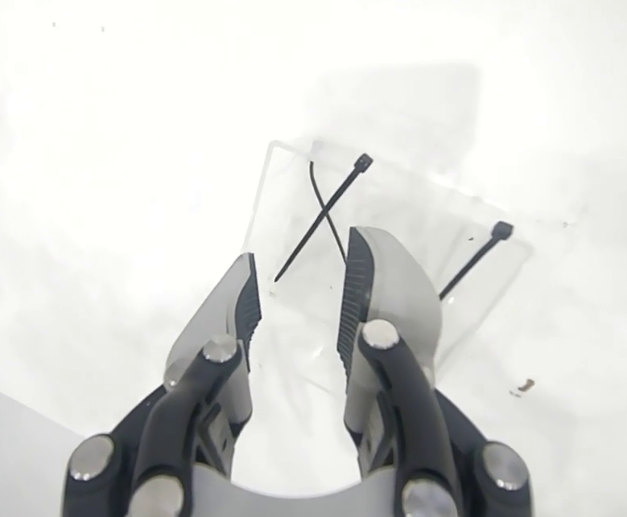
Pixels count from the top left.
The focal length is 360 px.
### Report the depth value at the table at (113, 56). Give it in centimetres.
Close to 18.1 cm.

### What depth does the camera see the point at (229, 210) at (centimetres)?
It's about 19.0 cm away.

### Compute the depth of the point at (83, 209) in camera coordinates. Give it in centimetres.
Somewhere near 22.5 cm.

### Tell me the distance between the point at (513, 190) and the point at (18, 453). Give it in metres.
roughly 2.844 m

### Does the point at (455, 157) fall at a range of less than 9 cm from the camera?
No.

